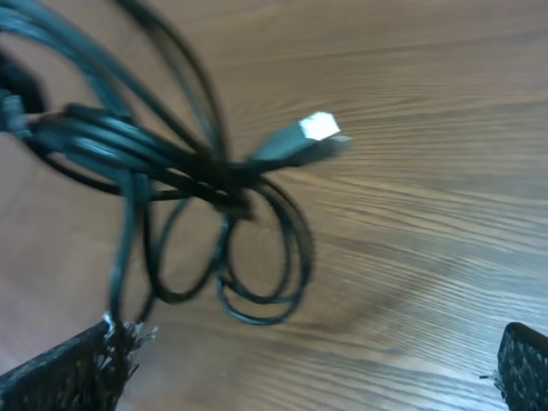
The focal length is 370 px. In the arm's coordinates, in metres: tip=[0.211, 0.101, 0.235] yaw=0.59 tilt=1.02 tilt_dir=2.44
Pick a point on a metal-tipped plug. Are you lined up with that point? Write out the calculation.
Metal-tipped plug: pixel (309, 142)
Going straight down, the gripper lands at: (448, 394)
Offset right in the image: about -0.017 m
Offset up in the image: about 0.088 m
Image right, in the arm's axes = (cos(yaw), sin(yaw)) = (cos(0.59), sin(0.59)) = (0.831, 0.556)
Image up, in the arm's axes = (-sin(yaw), cos(yaw)) = (-0.556, 0.831)
Move = offset right * image right + offset up * image up = -0.017 * (0.831, 0.556) + 0.088 * (-0.556, 0.831) = (-0.063, 0.064) m
New position = tip + move = (0.211, 0.101) + (-0.063, 0.064) = (0.148, 0.165) m
Distance to move = sqrt((-0.063)^2 + 0.064^2) = 0.090 m
Lined up (within 0.02 m)? 0.090 >= 0.02, so no
